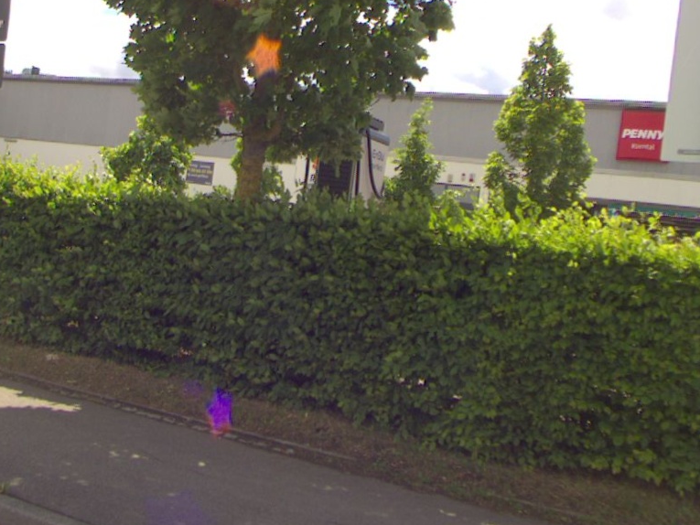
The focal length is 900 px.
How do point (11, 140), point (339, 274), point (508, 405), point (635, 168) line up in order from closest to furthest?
1. point (508, 405)
2. point (339, 274)
3. point (635, 168)
4. point (11, 140)

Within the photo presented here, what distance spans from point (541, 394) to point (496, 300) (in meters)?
0.65

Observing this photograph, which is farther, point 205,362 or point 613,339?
point 205,362

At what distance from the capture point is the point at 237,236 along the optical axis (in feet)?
22.9

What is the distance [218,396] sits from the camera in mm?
7145

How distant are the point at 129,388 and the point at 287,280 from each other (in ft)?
5.27

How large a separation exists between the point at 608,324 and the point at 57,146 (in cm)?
5041

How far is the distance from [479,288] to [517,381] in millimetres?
650

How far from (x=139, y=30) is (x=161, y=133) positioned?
0.87 m

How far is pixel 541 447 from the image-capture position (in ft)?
20.7

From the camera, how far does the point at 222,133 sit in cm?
763

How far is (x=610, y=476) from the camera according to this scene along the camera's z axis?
620 centimetres

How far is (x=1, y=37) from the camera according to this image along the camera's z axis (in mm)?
8771

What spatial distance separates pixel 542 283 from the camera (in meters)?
6.09

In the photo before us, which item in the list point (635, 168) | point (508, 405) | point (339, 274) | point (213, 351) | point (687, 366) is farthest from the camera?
point (635, 168)

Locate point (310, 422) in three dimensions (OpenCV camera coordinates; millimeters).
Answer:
(-305, 1139, 6729)

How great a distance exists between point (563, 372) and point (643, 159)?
35492 mm

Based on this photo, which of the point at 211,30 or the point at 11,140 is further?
the point at 11,140

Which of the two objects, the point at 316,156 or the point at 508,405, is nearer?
the point at 508,405

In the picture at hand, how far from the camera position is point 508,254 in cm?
620

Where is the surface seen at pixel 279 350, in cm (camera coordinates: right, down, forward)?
(-56, 66, 700)

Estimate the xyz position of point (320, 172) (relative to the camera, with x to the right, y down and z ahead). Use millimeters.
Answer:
(-311, -865, 9024)

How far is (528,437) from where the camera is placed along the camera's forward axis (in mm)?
6189
